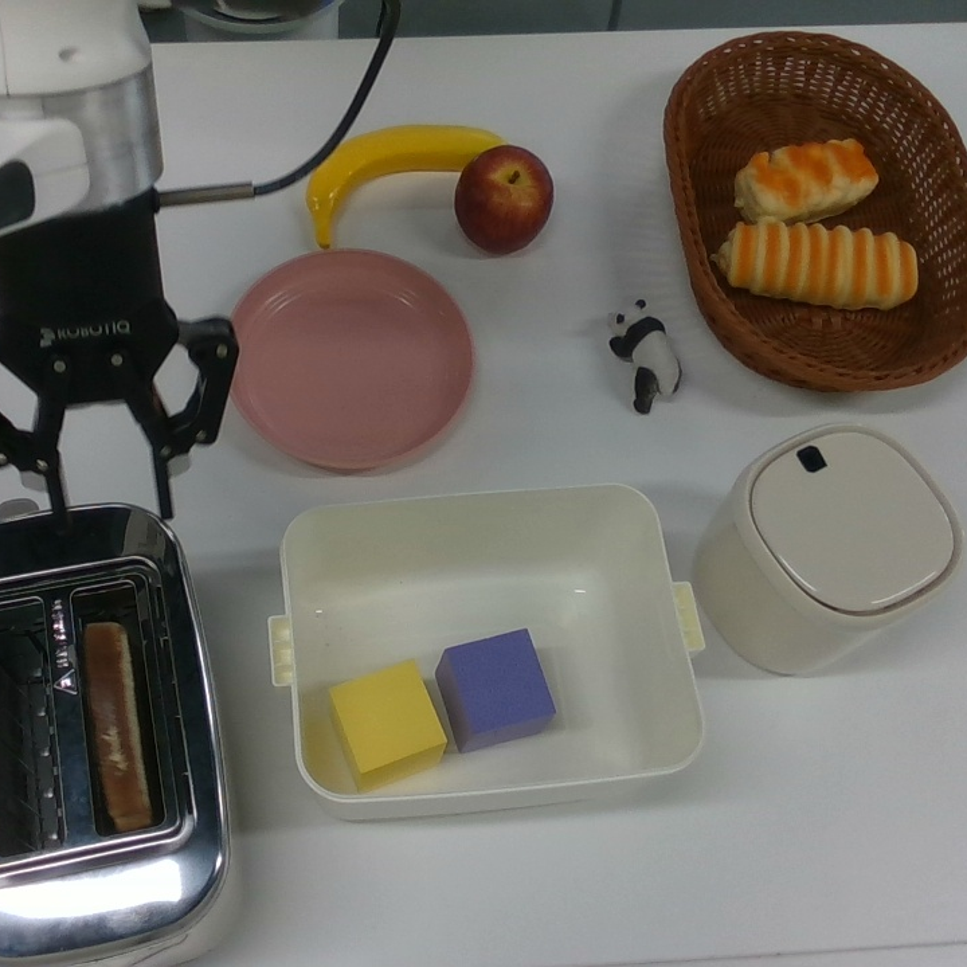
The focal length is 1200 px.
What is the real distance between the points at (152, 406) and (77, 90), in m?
0.157
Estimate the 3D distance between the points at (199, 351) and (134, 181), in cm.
10.0
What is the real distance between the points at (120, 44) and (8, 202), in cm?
7.4
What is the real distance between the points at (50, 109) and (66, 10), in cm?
3.6
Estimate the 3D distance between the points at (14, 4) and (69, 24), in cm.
2.0
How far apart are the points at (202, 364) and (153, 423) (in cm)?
3.8
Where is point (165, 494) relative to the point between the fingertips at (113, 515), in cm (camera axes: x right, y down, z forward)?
2.9, -1.0, -1.4
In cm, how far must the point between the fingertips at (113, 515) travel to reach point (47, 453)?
5.7
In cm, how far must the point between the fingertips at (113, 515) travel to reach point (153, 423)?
6.7
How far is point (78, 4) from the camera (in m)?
0.440
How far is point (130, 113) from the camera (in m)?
0.473
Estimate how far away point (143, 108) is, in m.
0.479
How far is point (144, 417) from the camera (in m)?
0.565
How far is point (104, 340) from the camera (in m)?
0.545
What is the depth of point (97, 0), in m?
0.444
